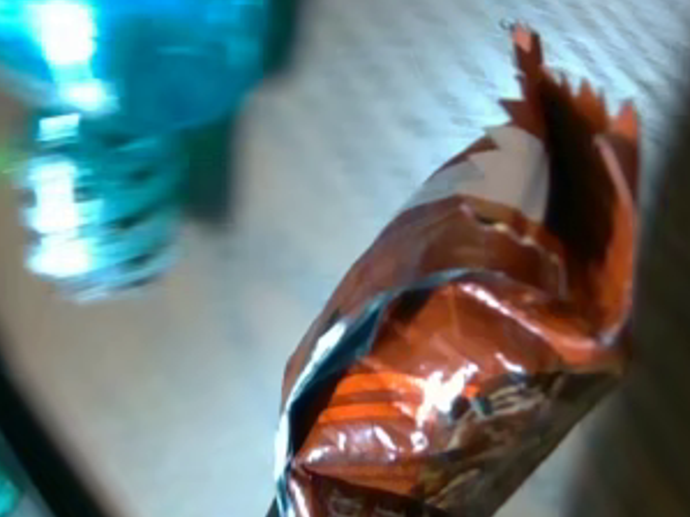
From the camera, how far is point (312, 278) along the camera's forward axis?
6.23 inches

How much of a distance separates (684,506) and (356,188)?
0.077 m

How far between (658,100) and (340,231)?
6.6cm

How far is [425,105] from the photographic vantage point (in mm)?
123

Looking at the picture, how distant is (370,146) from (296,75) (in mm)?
20

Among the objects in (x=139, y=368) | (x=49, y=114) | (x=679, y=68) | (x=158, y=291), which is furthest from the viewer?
(x=139, y=368)

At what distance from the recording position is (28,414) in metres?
0.301

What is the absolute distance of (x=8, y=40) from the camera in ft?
0.416

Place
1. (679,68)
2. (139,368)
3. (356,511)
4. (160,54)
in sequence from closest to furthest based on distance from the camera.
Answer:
(356,511) < (679,68) < (160,54) < (139,368)

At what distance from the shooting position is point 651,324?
112 millimetres

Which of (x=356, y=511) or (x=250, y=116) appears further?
(x=250, y=116)

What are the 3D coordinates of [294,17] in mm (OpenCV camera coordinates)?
(-9, -43, 134)

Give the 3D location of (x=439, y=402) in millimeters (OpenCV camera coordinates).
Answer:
(8, 12, 62)

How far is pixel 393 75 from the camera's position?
12.5 cm

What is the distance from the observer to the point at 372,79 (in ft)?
0.422

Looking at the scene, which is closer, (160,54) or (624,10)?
(624,10)

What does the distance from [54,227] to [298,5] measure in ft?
0.229

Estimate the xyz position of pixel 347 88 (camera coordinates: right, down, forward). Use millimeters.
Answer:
(0, -30, 133)

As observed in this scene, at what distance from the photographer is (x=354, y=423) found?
0.210 feet

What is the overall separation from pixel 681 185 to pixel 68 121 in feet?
0.349

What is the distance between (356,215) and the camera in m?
0.143

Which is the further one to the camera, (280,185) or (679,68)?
(280,185)

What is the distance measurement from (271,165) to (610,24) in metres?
0.074
